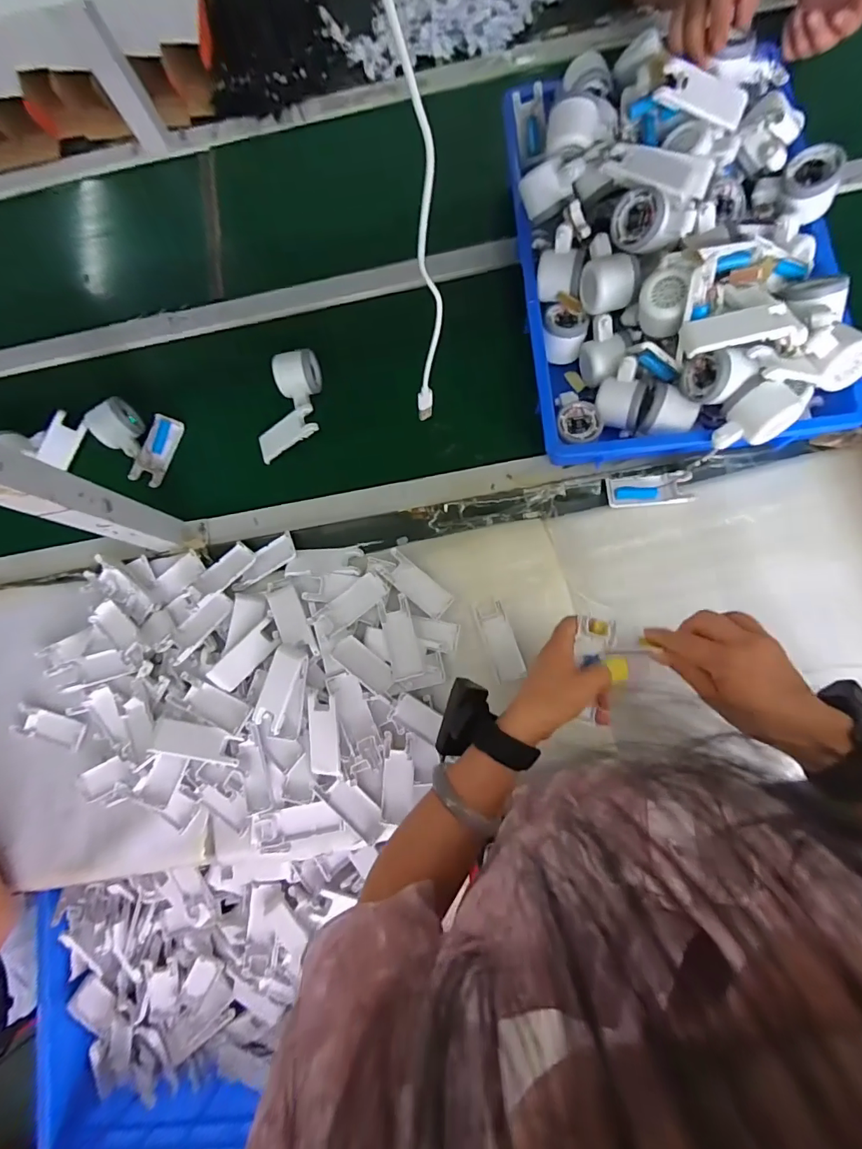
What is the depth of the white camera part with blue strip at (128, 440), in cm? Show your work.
Edges: (82, 422), (174, 457)
Actual span ≈ 14.2 cm
Span in the image = sqrt((174 - 82)^2 + (457 - 422)^2) = 98 px
Focal length ≈ 460 px
Depth = focal length * actual span / span in the image = 460 * 14.2 / 98 = 66.7 cm
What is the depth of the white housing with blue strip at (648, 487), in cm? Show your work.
Edges: (605, 487), (692, 479)
Actual span ≈ 11.3 cm
Span in the image = sqrt((692 - 605)^2 + (487 - 479)^2) = 87 px
Depth = focal length * actual span / span in the image = 460 * 11.3 / 87 = 59.7 cm
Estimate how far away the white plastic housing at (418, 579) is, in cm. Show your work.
Edges: (384, 554), (448, 608)
Actual span ≈ 10.8 cm
Span in the image = sqrt((448 - 384)^2 + (608 - 554)^2) = 84 px
Depth = focal length * actual span / span in the image = 460 * 10.8 / 84 = 59.1 cm
